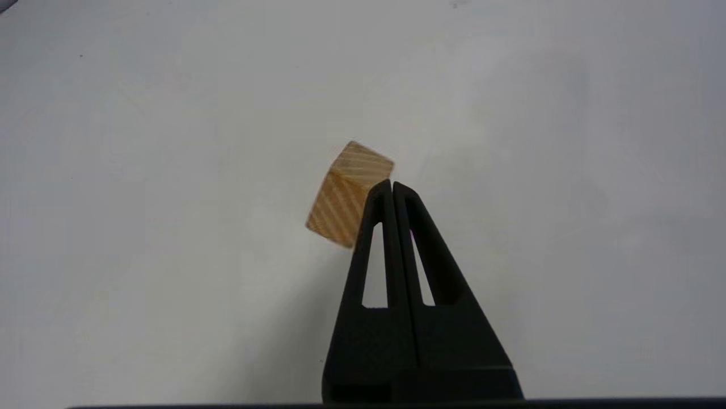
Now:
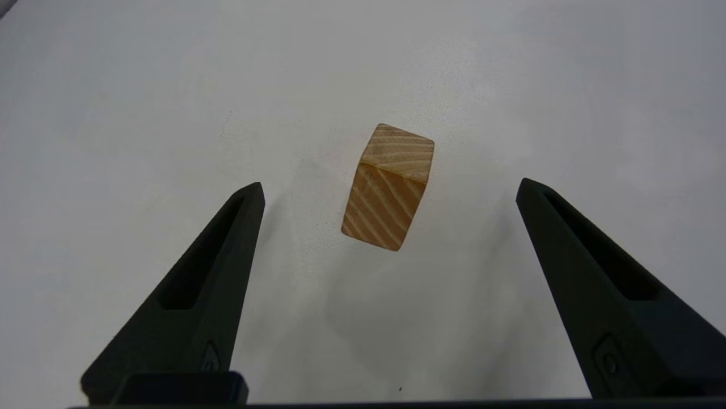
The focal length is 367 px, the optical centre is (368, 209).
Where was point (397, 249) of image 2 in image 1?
[350, 246]
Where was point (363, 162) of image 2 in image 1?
[331, 171]
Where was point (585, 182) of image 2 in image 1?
[511, 214]
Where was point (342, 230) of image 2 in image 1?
[307, 225]
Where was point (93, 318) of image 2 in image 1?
[71, 274]
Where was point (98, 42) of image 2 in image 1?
[112, 30]
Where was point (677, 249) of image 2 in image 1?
[575, 278]
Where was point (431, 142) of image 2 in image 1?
[391, 162]
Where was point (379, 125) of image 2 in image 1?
[350, 142]
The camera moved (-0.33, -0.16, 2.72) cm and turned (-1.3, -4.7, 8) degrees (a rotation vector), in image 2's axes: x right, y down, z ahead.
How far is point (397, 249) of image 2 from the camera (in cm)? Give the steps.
Same point in image 1: (350, 246)
Lens distortion: small
Corrected for the turn = (350, 246) rotated by (1.3, 4.7, -8) degrees = (385, 238)
Parallax in x = 385 - 397 = -12 px
Pixels from centre = 385 - 368 = 17 px
Depth = (focal length * move right - pixels from centre * move ahead) / parallax = (367 * (-0.33) - 17 * 2.72) / (-12) = (-121.11 - 46.24) / (-12) = -167.35 / (-12) = 13.9 cm
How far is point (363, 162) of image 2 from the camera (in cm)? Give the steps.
Same point in image 1: (331, 171)
Lens distortion: small
Corrected for the turn = (331, 171) rotated by (1.3, 4.7, -8) degrees = (356, 166)
Parallax in x = 356 - 363 = -7 px, too small to triangulate
Depth ≈ 12.9 cm
